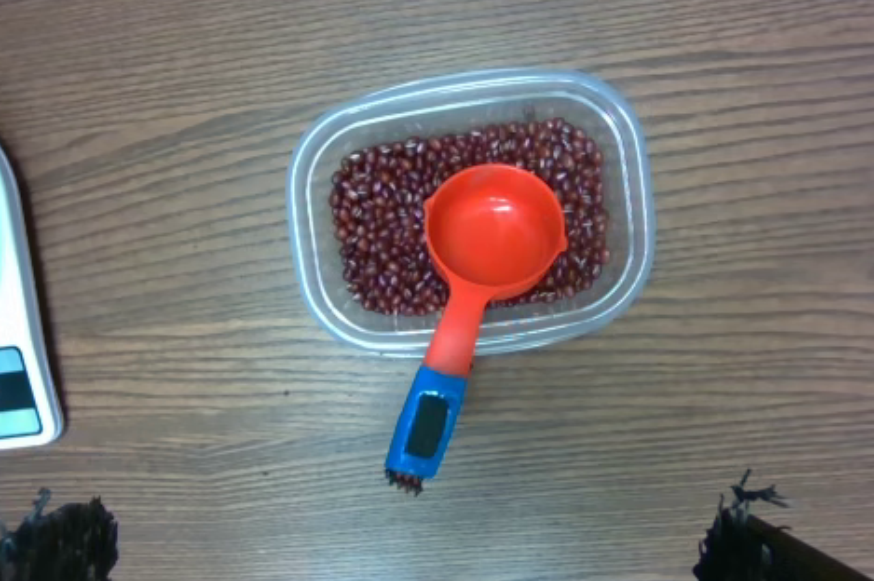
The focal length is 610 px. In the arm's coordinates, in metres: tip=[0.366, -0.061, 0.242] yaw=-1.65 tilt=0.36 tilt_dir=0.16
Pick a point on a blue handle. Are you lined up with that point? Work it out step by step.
Blue handle: pixel (425, 427)
Going straight down, the gripper lands at: (451, 366)
Error right in the picture ≈ -0.010 m
Error up in the picture ≈ -0.025 m
Picture right, in the arm's axes = (cos(yaw), sin(yaw)) = (cos(-1.65), sin(-1.65)) = (-0.079, -0.997)
Picture up, in the arm's axes = (-sin(yaw), cos(yaw)) = (0.997, -0.079)
Move = error right * picture right + error up * picture up = -0.010 * (-0.079, -0.997) + (-0.025) * (0.997, -0.079) = (-0.024, 0.012) m
Goal = tip + move = (0.366, -0.061) + (-0.024, 0.012) = (0.342, -0.049) m
Distance to move = sqrt((-0.024)^2 + 0.012^2) = 0.027 m
Lined up (within 0.02 m)? 0.027 >= 0.02, so no
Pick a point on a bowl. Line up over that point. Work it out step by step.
Bowl: pixel (446, 105)
Going straight down, the gripper lands at: (451, 366)
Error right in the picture ≈ -0.003 m
Error up in the picture ≈ 0.114 m
Picture right, in the arm's axes = (cos(yaw), sin(yaw)) = (cos(-1.65), sin(-1.65)) = (-0.079, -0.997)
Picture up, in the arm's axes = (-sin(yaw), cos(yaw)) = (0.997, -0.079)
Move = error right * picture right + error up * picture up = -0.003 * (-0.079, -0.997) + 0.114 * (0.997, -0.079) = (0.114, -0.006) m
Goal = tip + move = (0.366, -0.061) + (0.114, -0.006) = (0.480, -0.067) m
Distance to move = sqrt(0.114^2 + (-0.006)^2) = 0.114 m
Lined up before the move (within 0.02 m)? 0.114 >= 0.02, so no
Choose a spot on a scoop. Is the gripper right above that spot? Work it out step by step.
Scoop: pixel (496, 216)
Going straight down, the gripper lands at: (451, 366)
Error right in the picture ≈ 0.020 m
Error up in the picture ≈ 0.066 m
Picture right, in the arm's axes = (cos(yaw), sin(yaw)) = (cos(-1.65), sin(-1.65)) = (-0.079, -0.997)
Picture up, in the arm's axes = (-sin(yaw), cos(yaw)) = (0.997, -0.079)
Move = error right * picture right + error up * picture up = 0.020 * (-0.079, -0.997) + 0.066 * (0.997, -0.079) = (0.064, -0.025) m
Goal = tip + move = (0.366, -0.061) + (0.064, -0.025) = (0.430, -0.086) m
Distance to move = sqrt(0.064^2 + (-0.025)^2) = 0.069 m
Lined up (within 0.02 m)? 0.069 >= 0.02, so no
